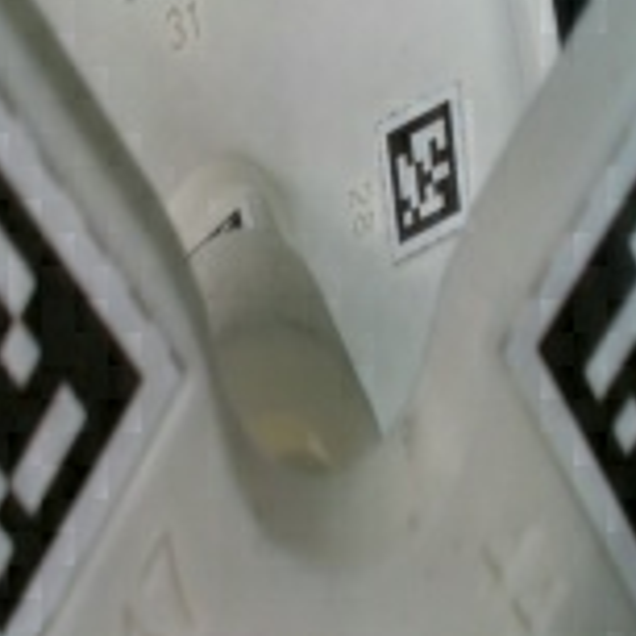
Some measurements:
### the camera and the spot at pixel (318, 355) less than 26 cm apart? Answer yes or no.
yes

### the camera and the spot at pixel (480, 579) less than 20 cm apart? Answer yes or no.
yes

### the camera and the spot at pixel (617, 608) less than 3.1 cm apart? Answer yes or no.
no

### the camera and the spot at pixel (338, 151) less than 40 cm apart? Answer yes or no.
yes

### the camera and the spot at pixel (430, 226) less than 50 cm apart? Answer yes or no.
yes

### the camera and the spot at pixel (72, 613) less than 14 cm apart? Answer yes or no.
yes

